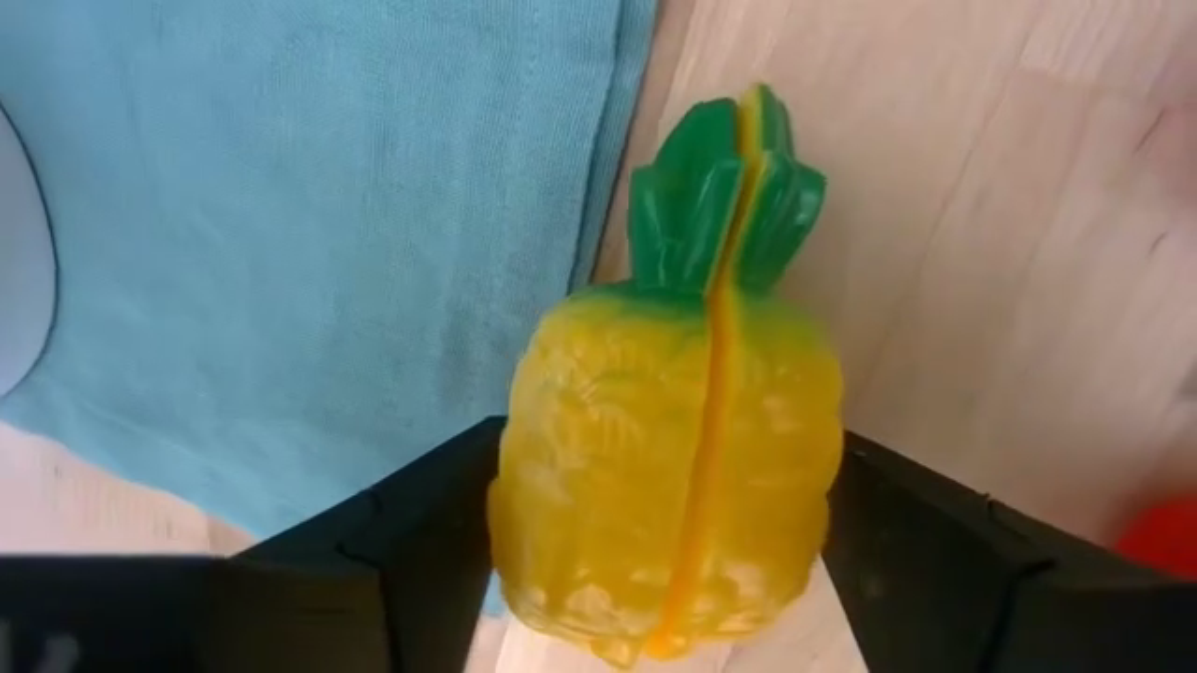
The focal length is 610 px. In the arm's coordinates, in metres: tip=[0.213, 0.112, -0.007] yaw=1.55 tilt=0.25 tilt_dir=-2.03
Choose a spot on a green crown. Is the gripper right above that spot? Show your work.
Green crown: pixel (721, 187)
Where the gripper would land: (659, 448)
Error right in the picture ≈ 0.009 m
Error up in the picture ≈ 0.045 m
Picture right, in the arm's axes = (cos(yaw), sin(yaw)) = (cos(1.55), sin(1.55)) = (0.021, 1.000)
Picture up, in the arm's axes = (-sin(yaw), cos(yaw)) = (-1.000, 0.021)
Move = error right × picture right + error up × picture up = 0.009 × (0.021, 1.000) + 0.045 × (-1.000, 0.021) = (-0.045, 0.010) m
Goal = tip + move = (0.213, 0.112) + (-0.045, 0.010) = (0.168, 0.122) m
Length of the move = √((-0.045)² + 0.010²) = 0.046 m
Lined up (within 0.02 m)? 0.046 ≥ 0.02, so no
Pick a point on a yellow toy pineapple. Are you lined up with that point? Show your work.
Yellow toy pineapple: pixel (666, 466)
Where the gripper would land: (659, 448)
Error right in the picture ≈ 0.005 m
Error up in the picture ≈ 0.012 m (as if seen from straight overhead; perspective puts the point's pixel below the landing spot)
Picture right, in the arm's axes = (cos(yaw), sin(yaw)) = (cos(1.55), sin(1.55)) = (0.021, 1.000)
Picture up, in the arm's axes = (-sin(yaw), cos(yaw)) = (-1.000, 0.021)
Move = error right × picture right + error up × picture up = 0.005 × (0.021, 1.000) + 0.012 × (-1.000, 0.021) = (-0.012, 0.005) m
Goal = tip + move = (0.213, 0.112) + (-0.012, 0.005) = (0.201, 0.117) m
Length of the move = √((-0.012)² + 0.005²) = 0.013 m
Lined up (within 0.02 m)? 0.013 < 0.02, so yes
